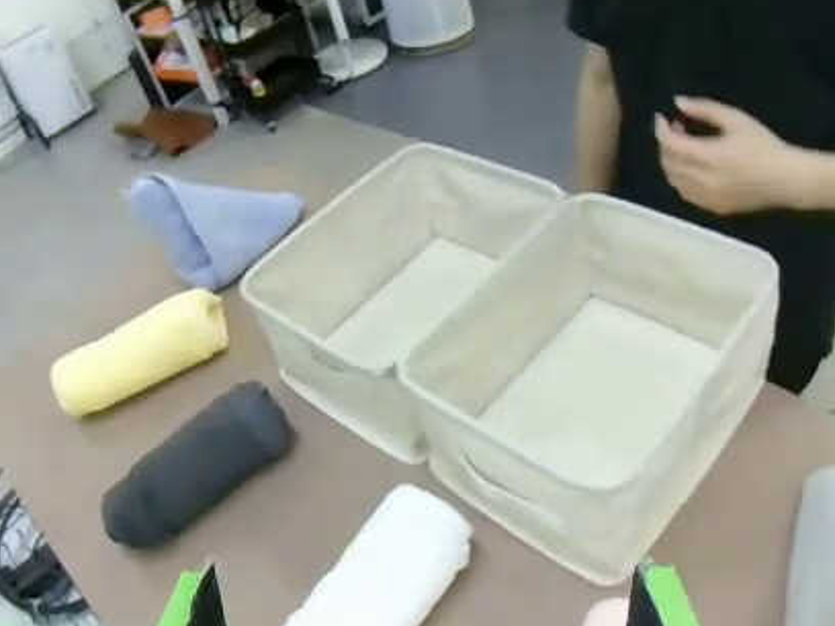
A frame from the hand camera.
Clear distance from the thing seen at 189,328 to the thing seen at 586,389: 30.1 cm
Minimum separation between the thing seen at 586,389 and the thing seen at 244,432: 14.0 cm
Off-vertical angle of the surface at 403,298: 90°
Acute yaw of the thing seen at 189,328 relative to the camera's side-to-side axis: 26°
